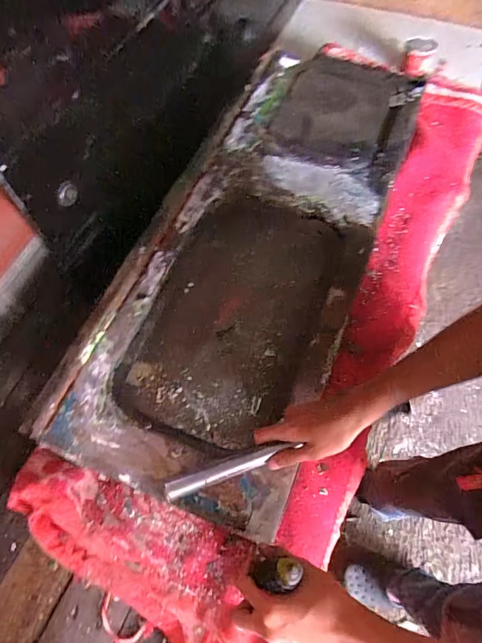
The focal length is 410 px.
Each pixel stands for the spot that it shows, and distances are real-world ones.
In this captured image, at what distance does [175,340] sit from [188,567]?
0.330 m

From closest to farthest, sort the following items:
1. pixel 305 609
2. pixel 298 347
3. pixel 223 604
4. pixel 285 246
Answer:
pixel 305 609 → pixel 223 604 → pixel 298 347 → pixel 285 246

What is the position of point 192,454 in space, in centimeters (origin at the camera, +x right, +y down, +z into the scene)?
(-6.9, 18.8, 57.8)

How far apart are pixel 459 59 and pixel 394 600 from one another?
140.4cm

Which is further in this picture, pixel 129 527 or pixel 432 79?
pixel 432 79

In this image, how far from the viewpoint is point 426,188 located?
0.864 meters

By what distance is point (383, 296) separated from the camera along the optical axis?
2.493ft

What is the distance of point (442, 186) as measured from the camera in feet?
2.846

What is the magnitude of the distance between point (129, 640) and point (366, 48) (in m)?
1.312

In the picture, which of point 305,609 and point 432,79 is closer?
point 305,609

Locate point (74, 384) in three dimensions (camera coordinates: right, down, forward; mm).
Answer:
(-246, 94, 614)

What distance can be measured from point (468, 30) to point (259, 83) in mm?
653

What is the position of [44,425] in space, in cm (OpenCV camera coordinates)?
(-28.0, 14.9, 59.2)

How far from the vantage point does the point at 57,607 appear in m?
0.567

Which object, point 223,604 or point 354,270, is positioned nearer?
point 223,604

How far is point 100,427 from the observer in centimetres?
59.2

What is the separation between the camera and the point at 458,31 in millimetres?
1104

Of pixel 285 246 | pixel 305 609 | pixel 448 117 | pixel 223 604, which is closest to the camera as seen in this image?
pixel 305 609

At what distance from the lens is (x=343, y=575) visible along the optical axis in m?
1.083

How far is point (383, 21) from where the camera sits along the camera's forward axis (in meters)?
1.106

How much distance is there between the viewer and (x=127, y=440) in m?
0.584

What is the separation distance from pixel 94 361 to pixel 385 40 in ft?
3.514

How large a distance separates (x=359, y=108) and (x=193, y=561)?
91.0 cm
